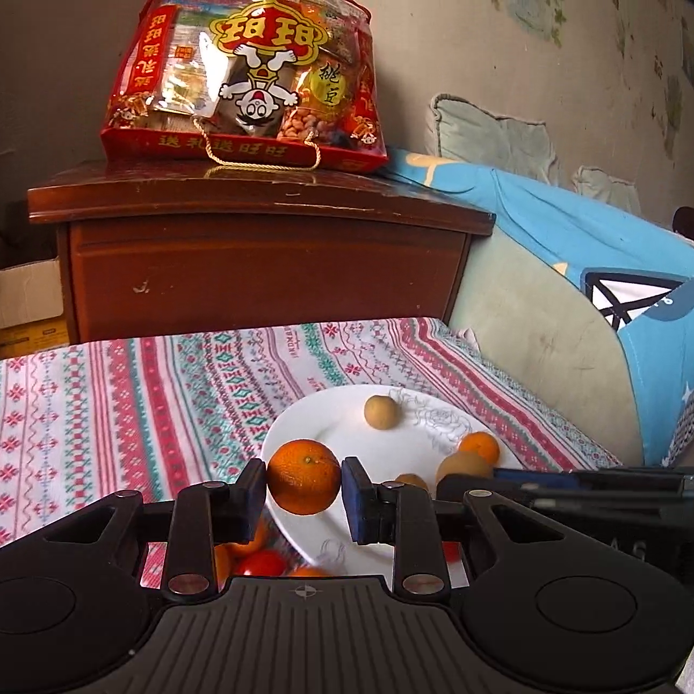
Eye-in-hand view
Q1. What does the brown fruit at [382, 413] measure across?
A1. Approx. 31 mm.

Q2. Can you tell me which is farther away, the orange at [304, 476] or the brown fruit at [382, 413]?
A2. The brown fruit.

Q3. Which of these is closer to the viewer: the white plate or the red snack bag?
A3. The white plate.

Q4. Could you tell me how far apart the orange at [304, 476] and the brown fruit at [382, 413] really are?
A4. Approx. 167 mm.

